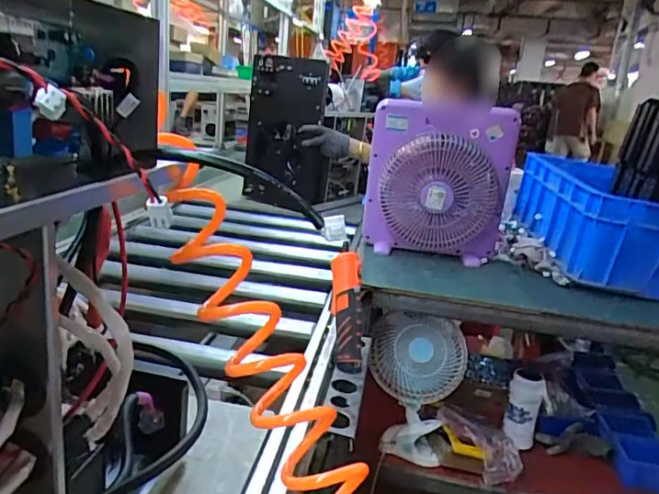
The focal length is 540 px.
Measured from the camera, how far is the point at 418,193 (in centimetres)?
120.3

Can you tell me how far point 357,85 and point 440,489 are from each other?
1187 millimetres

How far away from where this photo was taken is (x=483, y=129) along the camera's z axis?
1.177 meters

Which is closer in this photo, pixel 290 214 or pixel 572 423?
pixel 572 423

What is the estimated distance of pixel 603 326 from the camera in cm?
104.3

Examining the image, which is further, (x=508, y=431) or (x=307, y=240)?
(x=307, y=240)

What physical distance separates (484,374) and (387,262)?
18.43 inches

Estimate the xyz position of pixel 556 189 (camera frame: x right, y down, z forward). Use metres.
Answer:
(0.552, -0.140, 1.341)

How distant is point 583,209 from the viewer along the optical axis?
1.159 m

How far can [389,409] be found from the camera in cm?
126.9

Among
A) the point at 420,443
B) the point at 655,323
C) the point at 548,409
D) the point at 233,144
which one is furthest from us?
the point at 233,144

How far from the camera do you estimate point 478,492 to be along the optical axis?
1166 millimetres

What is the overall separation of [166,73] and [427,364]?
3.612 feet

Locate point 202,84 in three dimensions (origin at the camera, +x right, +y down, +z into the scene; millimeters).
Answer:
(-445, -569, 1866)

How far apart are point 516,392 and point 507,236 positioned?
1.318 ft

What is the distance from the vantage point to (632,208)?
1.076 metres

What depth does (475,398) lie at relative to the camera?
1.428 meters

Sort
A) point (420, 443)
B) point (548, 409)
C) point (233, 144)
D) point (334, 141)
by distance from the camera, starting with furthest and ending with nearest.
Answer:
point (233, 144)
point (334, 141)
point (548, 409)
point (420, 443)

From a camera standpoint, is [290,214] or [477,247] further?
[290,214]

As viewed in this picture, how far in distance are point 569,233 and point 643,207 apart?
0.586ft

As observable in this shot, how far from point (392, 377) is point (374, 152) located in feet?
1.646

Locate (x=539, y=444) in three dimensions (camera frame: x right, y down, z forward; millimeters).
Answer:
(491, 463, 1286)

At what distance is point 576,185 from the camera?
3.921 ft
